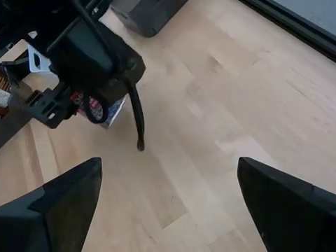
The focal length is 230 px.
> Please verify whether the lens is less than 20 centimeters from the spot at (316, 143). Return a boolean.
false
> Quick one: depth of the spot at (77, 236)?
7.6 centimeters
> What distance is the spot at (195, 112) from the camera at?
39.4 centimeters
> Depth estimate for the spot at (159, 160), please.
38.2 centimeters
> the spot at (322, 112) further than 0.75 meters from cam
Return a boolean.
false
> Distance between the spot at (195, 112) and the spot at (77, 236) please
33.3 centimeters
